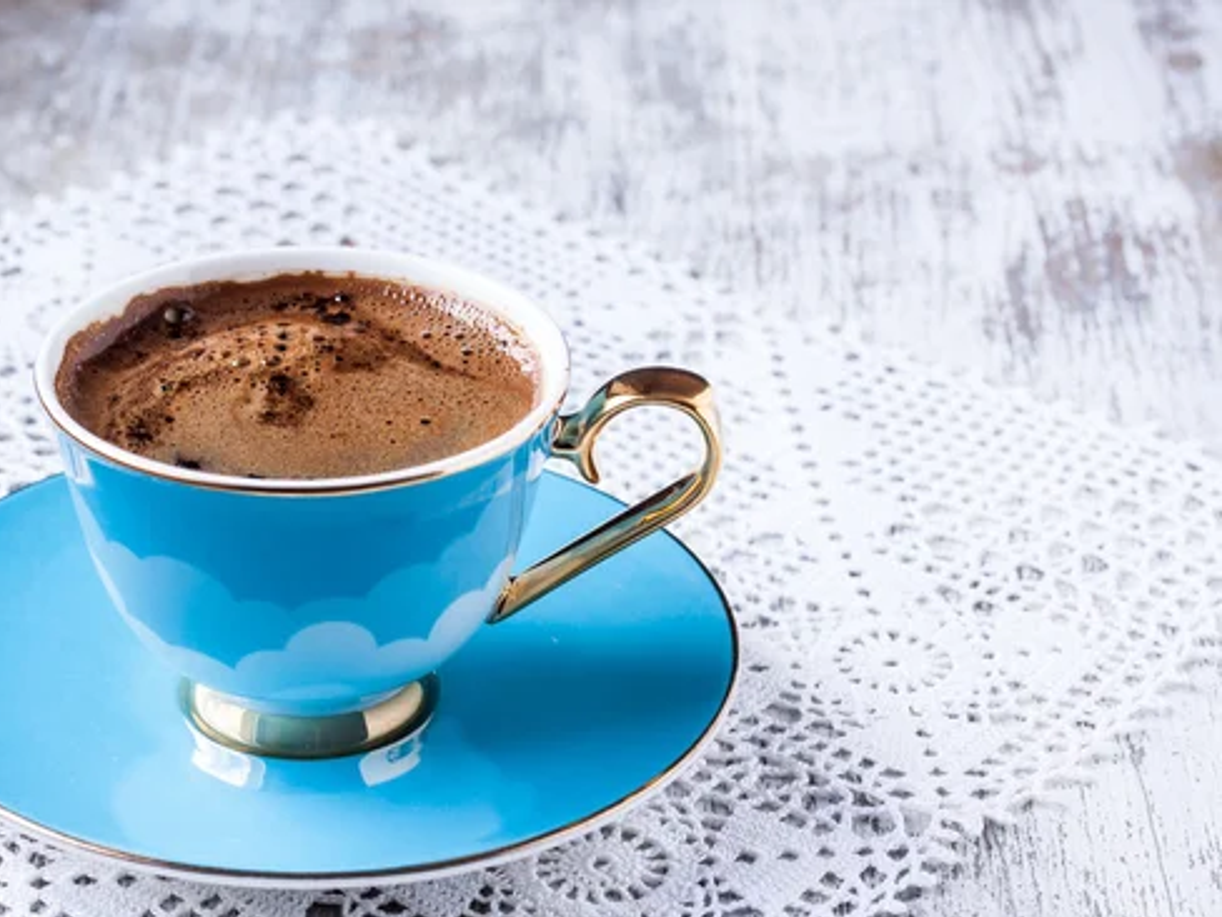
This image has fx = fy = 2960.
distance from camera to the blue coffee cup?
18.2 in
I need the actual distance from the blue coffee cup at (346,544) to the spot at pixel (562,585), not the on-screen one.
2.5 in
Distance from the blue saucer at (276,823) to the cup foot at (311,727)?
1.1 in
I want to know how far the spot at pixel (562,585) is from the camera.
20.3 in
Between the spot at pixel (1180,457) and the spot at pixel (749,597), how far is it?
4.1 in
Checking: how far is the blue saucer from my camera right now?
18.4 in
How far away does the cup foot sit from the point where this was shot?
19.3 in
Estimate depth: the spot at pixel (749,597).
22.0 in
